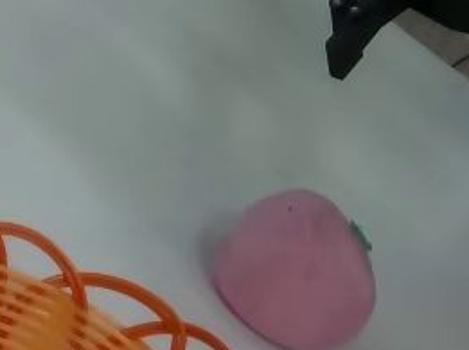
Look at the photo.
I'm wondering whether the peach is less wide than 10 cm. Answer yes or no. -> Yes
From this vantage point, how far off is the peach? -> ~40.0 cm
